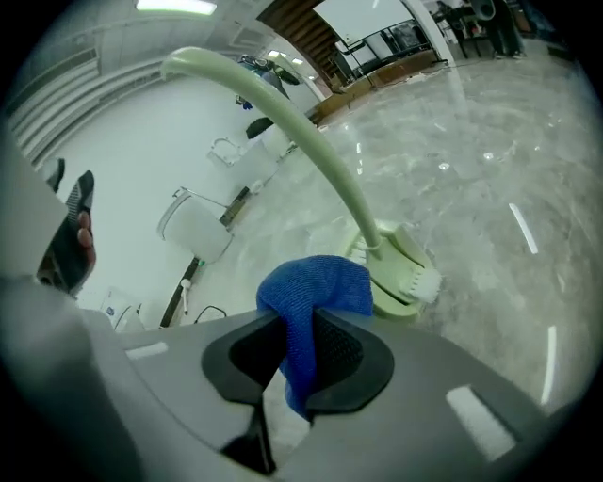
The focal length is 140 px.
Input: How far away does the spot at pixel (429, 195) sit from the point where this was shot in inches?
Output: Estimated at 9.1 in.
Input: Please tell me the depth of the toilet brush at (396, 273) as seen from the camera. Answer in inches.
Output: The depth is 5.6 in.
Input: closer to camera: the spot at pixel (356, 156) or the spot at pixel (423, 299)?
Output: The spot at pixel (423, 299) sits closer.
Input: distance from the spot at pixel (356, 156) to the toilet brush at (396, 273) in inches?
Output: It comes to 21.4 in.
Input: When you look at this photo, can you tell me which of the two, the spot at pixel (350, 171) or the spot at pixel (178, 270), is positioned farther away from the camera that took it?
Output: Farther: the spot at pixel (178, 270)
